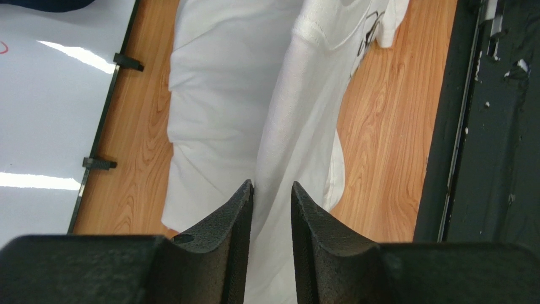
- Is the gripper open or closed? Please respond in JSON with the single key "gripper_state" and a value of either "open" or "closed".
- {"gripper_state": "open"}
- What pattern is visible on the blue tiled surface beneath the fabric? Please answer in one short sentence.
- The surface beneath the fabric is not blue tile but brown with a wood-grain look.
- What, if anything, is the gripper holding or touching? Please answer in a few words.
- A white piece of fabric
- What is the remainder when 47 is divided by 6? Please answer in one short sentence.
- The remainder is 5.
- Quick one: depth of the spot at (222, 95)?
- approximately 0.348 metres
